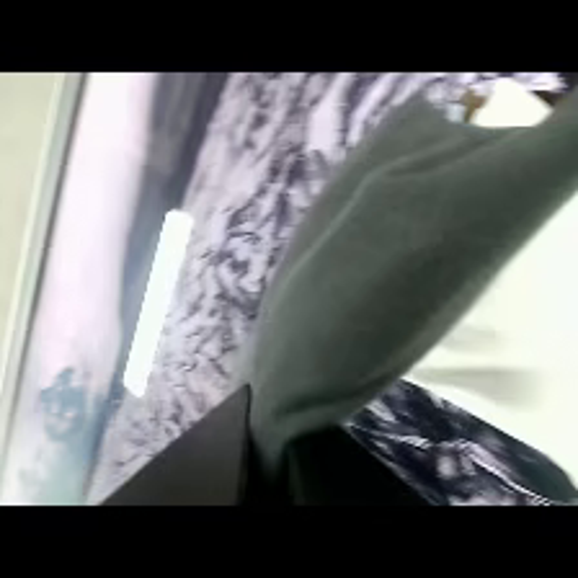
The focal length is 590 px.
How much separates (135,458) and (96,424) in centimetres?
10.5

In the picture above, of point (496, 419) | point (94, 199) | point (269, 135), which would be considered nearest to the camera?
point (496, 419)

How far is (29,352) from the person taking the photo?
107.0 centimetres

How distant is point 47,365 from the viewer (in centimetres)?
102.9

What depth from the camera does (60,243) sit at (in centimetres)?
100.0

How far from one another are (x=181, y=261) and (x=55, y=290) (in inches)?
12.86

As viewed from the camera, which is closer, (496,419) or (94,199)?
(496,419)

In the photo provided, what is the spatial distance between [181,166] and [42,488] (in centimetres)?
62.1

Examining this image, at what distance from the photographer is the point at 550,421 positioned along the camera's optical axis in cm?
47.2

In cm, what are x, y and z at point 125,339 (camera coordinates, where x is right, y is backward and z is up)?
(-18.8, -87.2, -2.8)

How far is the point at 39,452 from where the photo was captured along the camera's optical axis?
1.047m

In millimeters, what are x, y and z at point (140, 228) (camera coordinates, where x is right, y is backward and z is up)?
(-161, -850, 132)

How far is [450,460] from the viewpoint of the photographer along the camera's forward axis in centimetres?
54.1

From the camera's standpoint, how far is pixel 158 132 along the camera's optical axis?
32.37 inches

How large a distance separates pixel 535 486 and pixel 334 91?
0.424m

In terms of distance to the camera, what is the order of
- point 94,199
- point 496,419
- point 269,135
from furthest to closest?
point 94,199, point 269,135, point 496,419

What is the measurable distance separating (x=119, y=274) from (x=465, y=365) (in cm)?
54.3

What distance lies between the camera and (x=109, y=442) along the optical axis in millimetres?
907

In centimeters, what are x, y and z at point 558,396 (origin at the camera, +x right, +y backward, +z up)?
(23.9, -46.5, -5.9)

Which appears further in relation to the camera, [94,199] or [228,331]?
[94,199]

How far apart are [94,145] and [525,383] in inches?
28.57

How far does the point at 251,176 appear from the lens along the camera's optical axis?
702mm
